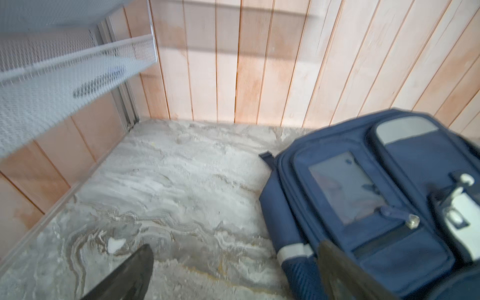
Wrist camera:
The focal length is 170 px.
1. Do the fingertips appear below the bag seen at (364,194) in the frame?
yes
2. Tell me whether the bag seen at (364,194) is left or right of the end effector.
right
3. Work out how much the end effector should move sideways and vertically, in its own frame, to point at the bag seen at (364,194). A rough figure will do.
right 16 cm and down 4 cm
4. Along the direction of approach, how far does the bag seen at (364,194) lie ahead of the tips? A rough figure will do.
about 10 cm
